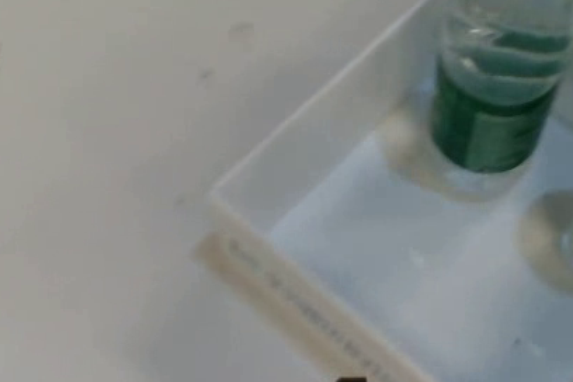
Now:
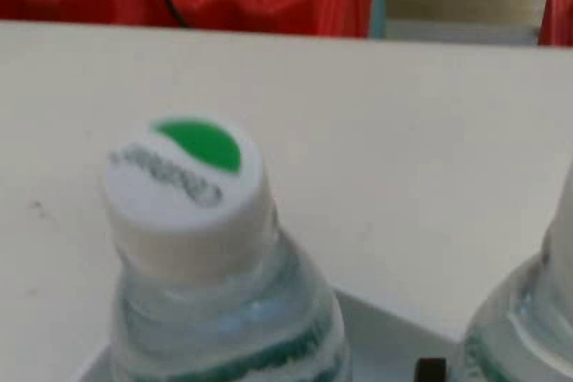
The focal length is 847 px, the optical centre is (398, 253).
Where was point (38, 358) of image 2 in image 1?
[330, 26]
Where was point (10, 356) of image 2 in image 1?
[312, 20]
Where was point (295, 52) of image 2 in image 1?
out of view
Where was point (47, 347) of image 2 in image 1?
[336, 19]
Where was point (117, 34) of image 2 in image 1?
out of view
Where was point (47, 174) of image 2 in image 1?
out of view
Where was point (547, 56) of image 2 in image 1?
out of view
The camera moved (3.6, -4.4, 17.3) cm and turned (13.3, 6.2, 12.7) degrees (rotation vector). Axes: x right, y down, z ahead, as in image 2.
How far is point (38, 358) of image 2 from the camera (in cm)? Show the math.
Same point in image 1: (330, 26)
Lens distortion: small
Without the rotation = (330, 26) rotated by (-13.3, -6.2, -12.7) degrees = (214, 254)
Parallax in x = 214 − 38 = 176 px
Pixels from centre = 214 − 398 = -184 px
Depth = (focal length × move right − pixels from centre × move ahead) / parallax = (847 × 3.6 − (-184) × 17.3) / 176 = (3049.2 − (-3183.2)) / 176 = 6232.4 / 176 = 35.4 cm
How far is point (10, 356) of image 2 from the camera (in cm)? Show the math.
Same point in image 1: (312, 20)
Lens distortion: small
Without the rotation = (312, 20) rotated by (-13.3, -6.2, -12.7) degrees = (195, 252)
Parallax in x = 195 − 10 = 185 px
Pixels from centre = 195 − 398 = -203 px
Depth = (focal length × move right − pixels from centre × move ahead) / parallax = (847 × 3.6 − (-203) × 17.3) / 185 = (3049.2 − (-3511.9)) / 185 = 6561.1 / 185 = 35.5 cm
